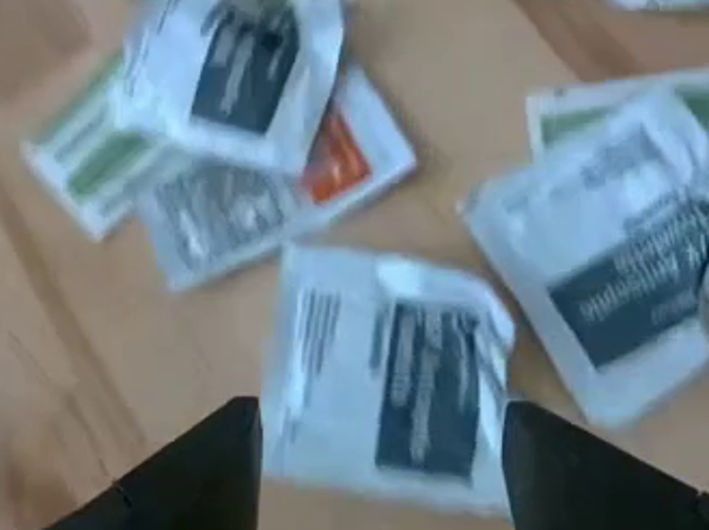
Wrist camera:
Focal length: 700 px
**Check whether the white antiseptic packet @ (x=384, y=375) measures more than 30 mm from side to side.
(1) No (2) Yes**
(2) Yes

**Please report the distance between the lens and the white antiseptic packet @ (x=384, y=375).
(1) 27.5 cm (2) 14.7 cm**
(2) 14.7 cm

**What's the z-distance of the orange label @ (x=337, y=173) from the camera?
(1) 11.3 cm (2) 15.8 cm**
(2) 15.8 cm

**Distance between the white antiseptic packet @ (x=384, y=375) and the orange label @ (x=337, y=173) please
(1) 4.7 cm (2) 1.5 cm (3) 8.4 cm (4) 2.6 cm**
(1) 4.7 cm

